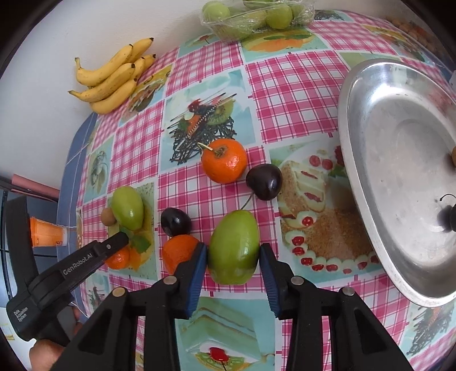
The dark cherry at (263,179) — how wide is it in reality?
about 0.026 m

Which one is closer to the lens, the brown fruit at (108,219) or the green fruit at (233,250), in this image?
the green fruit

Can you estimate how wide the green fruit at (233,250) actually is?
about 0.033 m

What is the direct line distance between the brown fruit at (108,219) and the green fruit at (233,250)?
about 0.192 m

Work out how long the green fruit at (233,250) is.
about 0.051 m

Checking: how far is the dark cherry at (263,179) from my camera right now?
about 0.124 m

